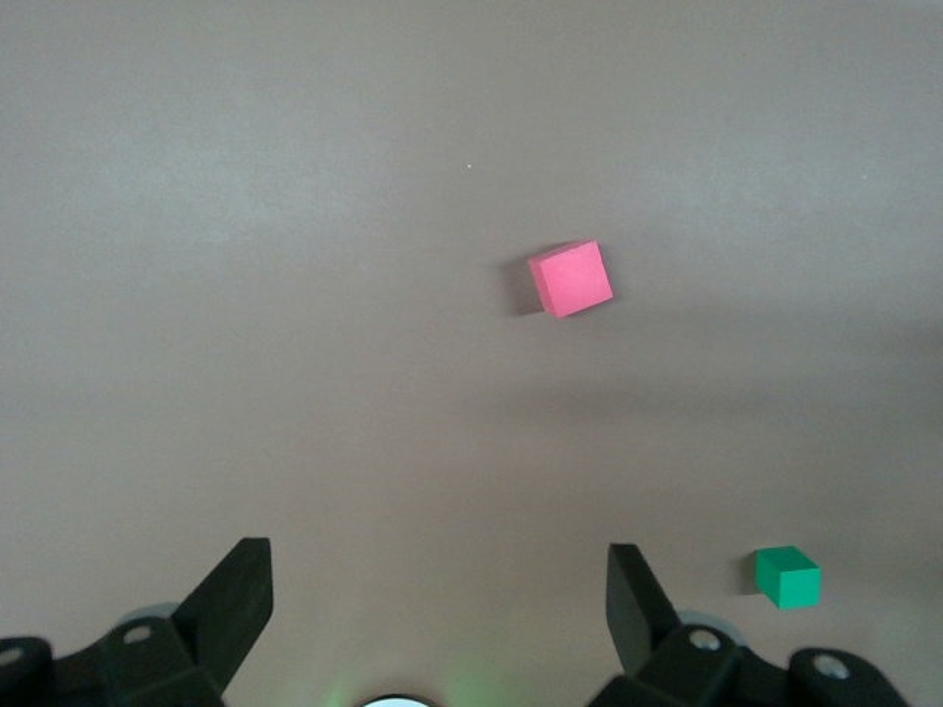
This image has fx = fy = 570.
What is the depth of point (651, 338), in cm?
63.9
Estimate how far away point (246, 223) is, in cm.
57.7
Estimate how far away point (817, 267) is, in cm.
63.7
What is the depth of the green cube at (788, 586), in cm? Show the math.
Physical size ≈ 7.2 cm
Opposite edges: (788, 547), (788, 609)
Size in the image = 609 - 547 = 62 px
Distance = focal length × physical size / size in the image = 570 × 7.2 / 62 = 66.2 cm
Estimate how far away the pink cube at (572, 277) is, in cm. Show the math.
Physical size ≈ 6.6 cm
Opposite edges: (539, 289), (603, 267)
Size in the image = √((603 - 539)² + (289 - 267)²) = 68 px
Distance = focal length × physical size / size in the image = 570 × 6.6 / 68 = 55.3 cm
